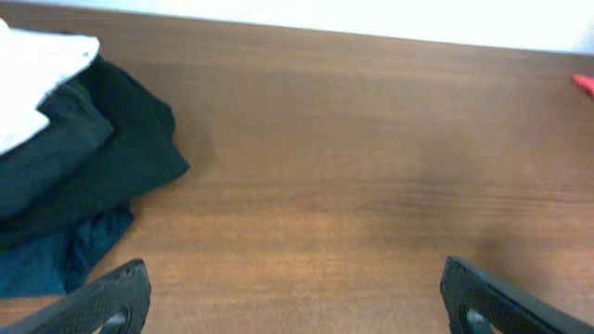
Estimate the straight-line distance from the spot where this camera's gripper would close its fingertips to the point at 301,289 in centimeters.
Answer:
24.6

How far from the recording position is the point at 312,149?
434 millimetres

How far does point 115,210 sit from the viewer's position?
1.051 feet

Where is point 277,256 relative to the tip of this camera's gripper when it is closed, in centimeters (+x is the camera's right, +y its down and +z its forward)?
(-2.3, 6.6, 24.3)

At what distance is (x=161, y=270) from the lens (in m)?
0.311

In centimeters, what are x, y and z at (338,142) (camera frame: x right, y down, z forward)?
(5.9, -3.8, 45.0)

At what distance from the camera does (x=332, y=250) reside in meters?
0.351

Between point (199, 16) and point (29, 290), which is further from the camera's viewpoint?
point (199, 16)

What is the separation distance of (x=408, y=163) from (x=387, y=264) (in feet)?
0.535

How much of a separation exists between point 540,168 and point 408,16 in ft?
1.244

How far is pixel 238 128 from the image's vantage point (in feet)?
1.435

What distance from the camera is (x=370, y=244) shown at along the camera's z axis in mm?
362

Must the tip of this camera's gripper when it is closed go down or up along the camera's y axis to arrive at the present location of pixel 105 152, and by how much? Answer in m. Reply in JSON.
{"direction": "up", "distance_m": 0.049}

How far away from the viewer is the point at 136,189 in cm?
31.2

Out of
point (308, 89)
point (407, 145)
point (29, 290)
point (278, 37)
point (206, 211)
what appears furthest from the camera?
point (278, 37)

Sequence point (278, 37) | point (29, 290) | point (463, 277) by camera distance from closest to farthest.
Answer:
1. point (463, 277)
2. point (29, 290)
3. point (278, 37)

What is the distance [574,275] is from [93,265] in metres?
0.558

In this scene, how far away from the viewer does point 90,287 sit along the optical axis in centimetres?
7.3

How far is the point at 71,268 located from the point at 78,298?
0.271m

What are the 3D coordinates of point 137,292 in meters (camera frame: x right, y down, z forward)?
(-0.048, 0.037, 0.089)

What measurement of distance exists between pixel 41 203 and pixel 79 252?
0.182ft

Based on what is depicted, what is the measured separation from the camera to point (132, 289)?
8.6 cm

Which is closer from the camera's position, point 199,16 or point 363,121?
point 363,121

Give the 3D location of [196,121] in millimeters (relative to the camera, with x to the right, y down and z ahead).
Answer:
(-147, -67, 434)

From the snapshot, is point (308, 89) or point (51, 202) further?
point (308, 89)

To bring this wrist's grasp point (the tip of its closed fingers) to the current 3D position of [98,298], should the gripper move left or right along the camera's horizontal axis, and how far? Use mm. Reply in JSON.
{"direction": "left", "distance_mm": 47}

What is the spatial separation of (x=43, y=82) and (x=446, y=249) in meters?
0.470
